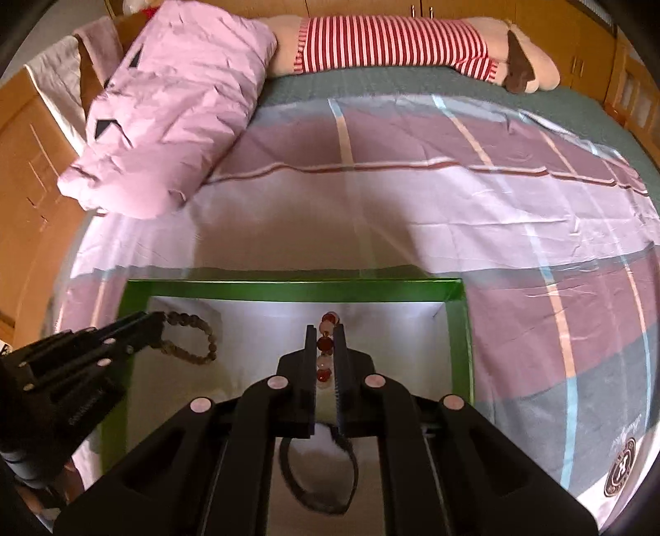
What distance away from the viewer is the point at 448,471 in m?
0.047

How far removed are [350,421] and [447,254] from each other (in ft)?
0.660

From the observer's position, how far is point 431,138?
1.028 feet

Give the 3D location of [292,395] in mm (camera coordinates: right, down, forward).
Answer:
(-11, 41, 76)

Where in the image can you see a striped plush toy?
(396, 41)

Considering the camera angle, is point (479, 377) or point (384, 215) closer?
point (479, 377)

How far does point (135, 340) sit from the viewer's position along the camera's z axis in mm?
118

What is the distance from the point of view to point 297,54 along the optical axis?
46.9cm

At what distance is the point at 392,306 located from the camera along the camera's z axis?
18.4 cm

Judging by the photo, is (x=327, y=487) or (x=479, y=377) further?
(x=479, y=377)

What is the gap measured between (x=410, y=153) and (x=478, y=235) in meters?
0.146

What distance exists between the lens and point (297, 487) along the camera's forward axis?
0.146 metres

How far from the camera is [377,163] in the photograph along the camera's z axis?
29.9cm

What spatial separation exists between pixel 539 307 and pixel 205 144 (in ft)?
1.538

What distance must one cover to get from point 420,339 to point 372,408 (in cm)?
13.1

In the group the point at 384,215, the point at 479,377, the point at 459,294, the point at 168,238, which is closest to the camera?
the point at 459,294

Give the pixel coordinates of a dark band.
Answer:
[318,474]

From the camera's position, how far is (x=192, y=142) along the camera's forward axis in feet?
1.019

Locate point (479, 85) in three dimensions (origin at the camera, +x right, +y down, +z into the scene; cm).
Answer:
(37.3, -44.4, 41.2)

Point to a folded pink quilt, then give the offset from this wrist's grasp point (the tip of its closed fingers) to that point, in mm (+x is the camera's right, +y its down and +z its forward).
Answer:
(173, 107), offset (-242, -292, 160)

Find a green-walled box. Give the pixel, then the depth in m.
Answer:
(297, 289), 0.163 m

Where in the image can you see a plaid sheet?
(413,206)
